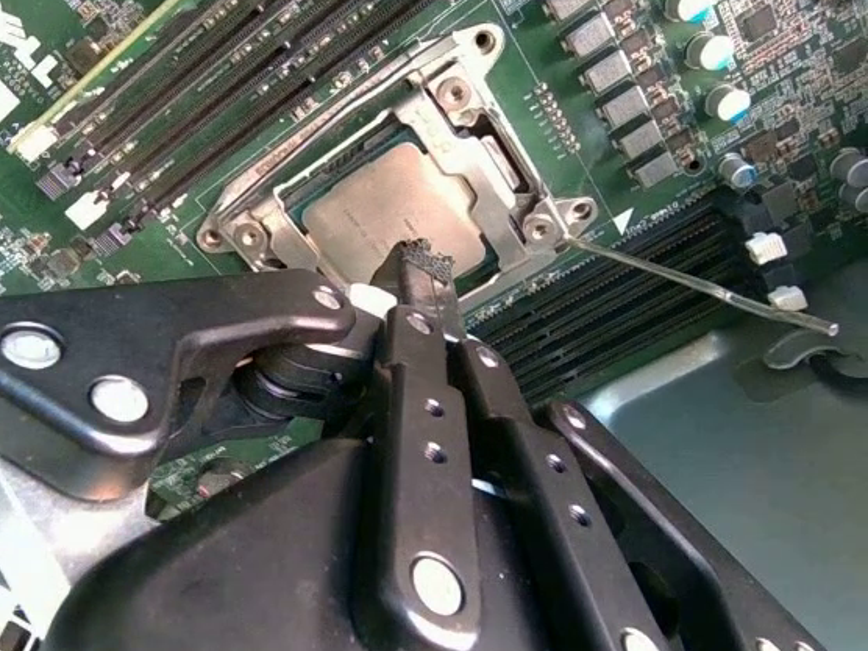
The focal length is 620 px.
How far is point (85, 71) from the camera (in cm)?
16.1
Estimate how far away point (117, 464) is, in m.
0.067
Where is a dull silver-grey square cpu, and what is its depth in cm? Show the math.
Position in the image: (361, 208)
Edge pixels: (336, 269), (469, 185)
Apparent size = sqrt((469 - 336)**2 + (269 - 185)**2) = 157 px
Actual size ~ 4.5 cm
Depth = focal length * actual size / apparent size = 620 * 4.5 / 157 = 17.8 cm
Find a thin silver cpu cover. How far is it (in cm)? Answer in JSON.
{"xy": [489, 160], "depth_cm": 16.5}
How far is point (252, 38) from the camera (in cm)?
15.3
